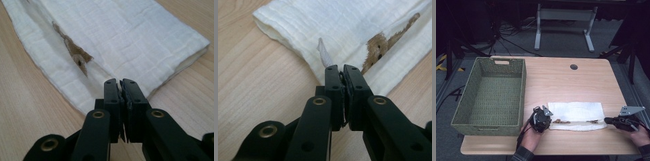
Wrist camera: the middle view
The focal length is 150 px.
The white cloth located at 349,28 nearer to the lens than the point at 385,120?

no

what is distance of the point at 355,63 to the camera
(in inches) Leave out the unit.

5.1

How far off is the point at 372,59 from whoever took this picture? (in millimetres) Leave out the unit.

135

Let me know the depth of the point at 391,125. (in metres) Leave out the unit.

0.057

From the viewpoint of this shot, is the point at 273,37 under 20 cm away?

yes

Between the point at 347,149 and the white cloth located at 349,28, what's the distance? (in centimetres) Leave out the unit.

11.2

